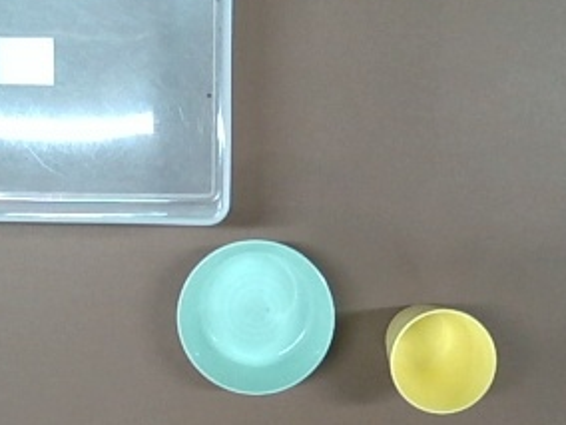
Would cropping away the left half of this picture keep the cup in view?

yes

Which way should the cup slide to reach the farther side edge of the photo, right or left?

left

